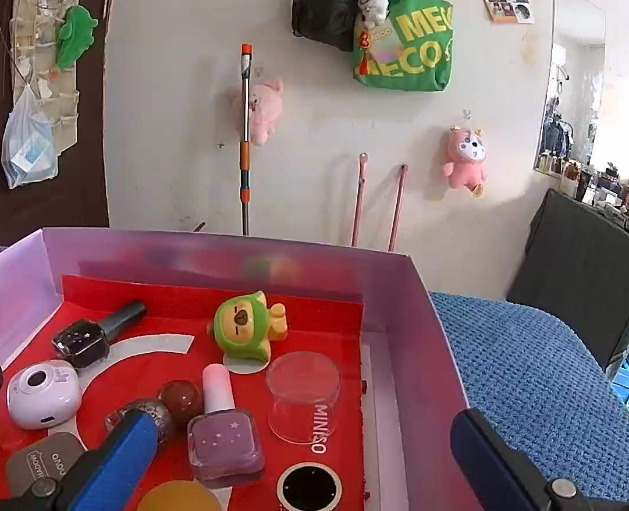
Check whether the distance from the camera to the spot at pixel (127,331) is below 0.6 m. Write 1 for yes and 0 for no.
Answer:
1
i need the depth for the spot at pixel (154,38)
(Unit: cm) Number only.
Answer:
110.0
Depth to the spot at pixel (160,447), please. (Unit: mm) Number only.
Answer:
153
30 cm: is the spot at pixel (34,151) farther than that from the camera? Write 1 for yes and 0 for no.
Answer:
1
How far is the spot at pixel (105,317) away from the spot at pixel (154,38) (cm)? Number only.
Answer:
133.8
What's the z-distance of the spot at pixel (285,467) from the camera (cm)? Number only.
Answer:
15.3
